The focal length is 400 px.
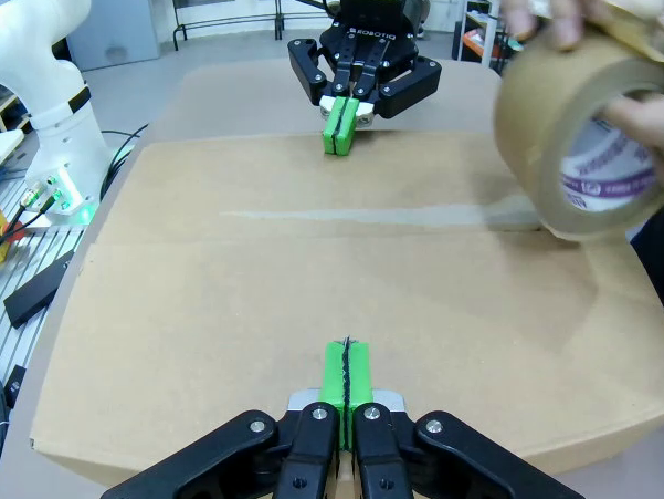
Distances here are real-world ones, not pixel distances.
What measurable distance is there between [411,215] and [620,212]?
132mm

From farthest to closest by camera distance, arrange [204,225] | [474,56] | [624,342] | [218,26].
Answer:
[218,26] → [474,56] → [204,225] → [624,342]

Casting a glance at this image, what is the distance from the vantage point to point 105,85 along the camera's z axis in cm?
283.7

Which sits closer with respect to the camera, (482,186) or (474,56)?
(482,186)

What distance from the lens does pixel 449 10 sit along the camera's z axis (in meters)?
3.260

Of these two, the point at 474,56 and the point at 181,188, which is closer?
the point at 181,188

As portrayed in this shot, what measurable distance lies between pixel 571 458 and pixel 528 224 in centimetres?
14.0

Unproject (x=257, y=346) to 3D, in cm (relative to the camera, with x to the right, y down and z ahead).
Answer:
(-3.3, 4.3, 17.3)

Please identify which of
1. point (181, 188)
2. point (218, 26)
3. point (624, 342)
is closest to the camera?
point (624, 342)

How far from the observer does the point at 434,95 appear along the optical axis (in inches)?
23.05

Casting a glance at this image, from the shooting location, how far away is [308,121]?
0.522 metres

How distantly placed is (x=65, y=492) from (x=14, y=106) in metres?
3.402

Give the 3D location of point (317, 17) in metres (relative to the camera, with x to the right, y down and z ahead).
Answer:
(-0.129, -2.177, 3.332)

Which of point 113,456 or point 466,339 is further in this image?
point 466,339

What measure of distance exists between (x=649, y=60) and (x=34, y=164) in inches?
31.82

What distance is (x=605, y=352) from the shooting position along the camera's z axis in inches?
6.30

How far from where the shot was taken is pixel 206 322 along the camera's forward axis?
0.594 ft

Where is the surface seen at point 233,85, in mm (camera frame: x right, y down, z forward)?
(-163, -273, 617)

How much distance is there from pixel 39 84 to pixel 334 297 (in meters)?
0.571

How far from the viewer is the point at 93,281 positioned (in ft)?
0.647

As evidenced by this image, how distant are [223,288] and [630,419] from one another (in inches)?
8.36

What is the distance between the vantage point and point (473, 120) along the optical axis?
1.748 feet

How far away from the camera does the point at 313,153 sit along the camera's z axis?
0.939 feet
